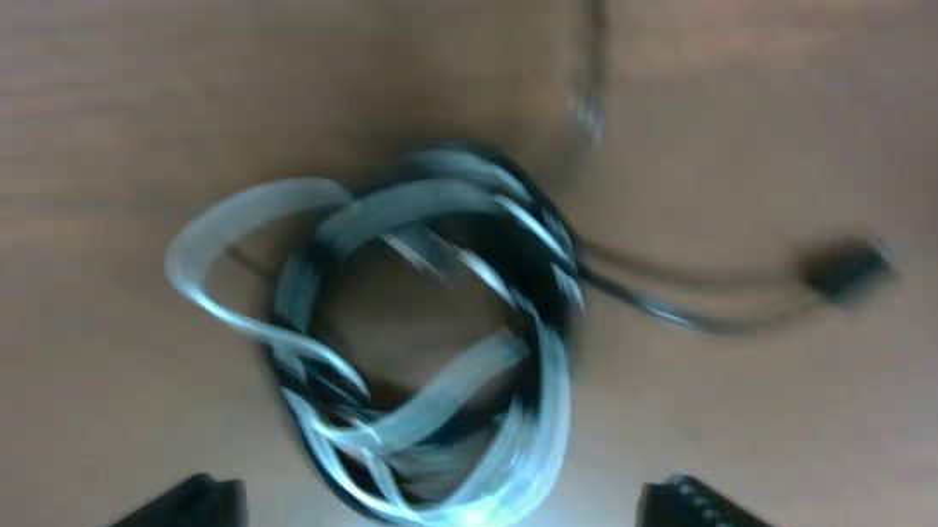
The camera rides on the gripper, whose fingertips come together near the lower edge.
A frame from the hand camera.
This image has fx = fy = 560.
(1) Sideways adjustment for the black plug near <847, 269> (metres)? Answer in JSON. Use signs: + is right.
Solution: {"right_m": 0.154}
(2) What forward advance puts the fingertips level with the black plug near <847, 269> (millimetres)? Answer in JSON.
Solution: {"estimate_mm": 126}
